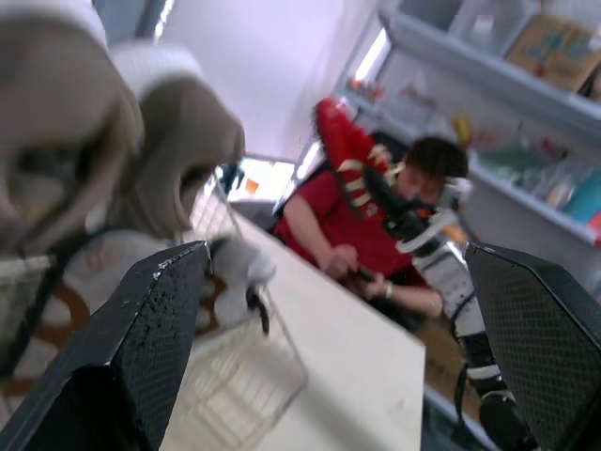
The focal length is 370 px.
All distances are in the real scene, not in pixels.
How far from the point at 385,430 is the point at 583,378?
49.9 centimetres

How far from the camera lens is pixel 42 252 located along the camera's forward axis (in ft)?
0.60

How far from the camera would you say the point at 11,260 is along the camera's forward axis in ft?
0.58

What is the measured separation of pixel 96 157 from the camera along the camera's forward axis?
0.609 feet

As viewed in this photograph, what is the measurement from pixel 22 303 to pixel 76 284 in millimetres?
28

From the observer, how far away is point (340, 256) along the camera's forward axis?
100.1 centimetres

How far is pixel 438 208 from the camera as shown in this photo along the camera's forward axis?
1.500 ft

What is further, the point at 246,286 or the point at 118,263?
the point at 246,286

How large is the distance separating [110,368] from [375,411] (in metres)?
0.53

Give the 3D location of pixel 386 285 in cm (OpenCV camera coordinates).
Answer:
(23.5, 18.3, 107.1)

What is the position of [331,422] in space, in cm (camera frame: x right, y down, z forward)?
(3.2, 24.6, 44.7)

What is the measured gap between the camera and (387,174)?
0.45m

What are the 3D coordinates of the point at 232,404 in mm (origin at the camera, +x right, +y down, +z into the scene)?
(-78, 196, 390)

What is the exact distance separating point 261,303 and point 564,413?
0.875 ft

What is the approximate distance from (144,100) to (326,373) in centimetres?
43.2

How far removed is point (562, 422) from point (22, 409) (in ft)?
0.29

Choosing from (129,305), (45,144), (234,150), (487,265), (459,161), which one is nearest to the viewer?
(129,305)

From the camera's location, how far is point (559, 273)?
0.236ft

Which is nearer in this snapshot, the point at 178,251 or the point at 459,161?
the point at 178,251

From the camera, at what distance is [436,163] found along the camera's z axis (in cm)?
100.2

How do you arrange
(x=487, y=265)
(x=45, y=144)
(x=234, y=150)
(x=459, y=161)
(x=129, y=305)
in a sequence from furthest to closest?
(x=459, y=161) → (x=234, y=150) → (x=45, y=144) → (x=487, y=265) → (x=129, y=305)

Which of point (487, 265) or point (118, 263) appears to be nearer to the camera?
point (487, 265)

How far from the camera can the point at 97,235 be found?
0.20m
